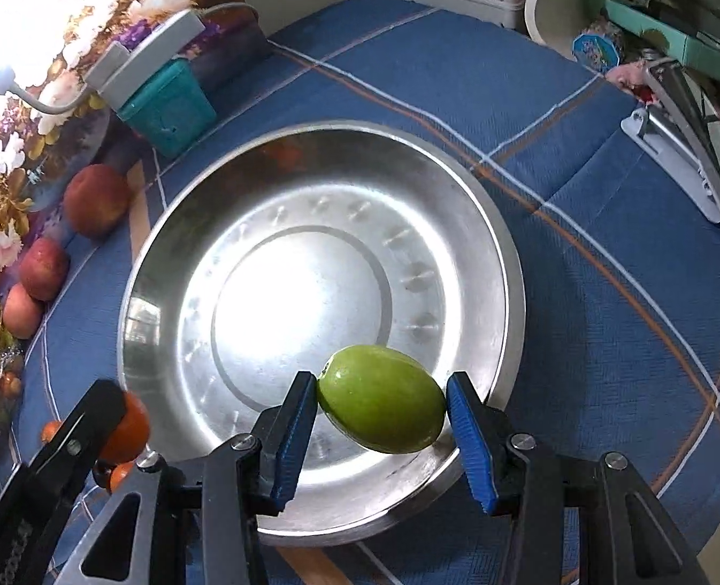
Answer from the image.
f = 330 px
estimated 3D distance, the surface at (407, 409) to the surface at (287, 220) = 150 mm
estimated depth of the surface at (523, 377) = 141 mm
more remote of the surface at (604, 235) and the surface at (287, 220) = the surface at (287, 220)
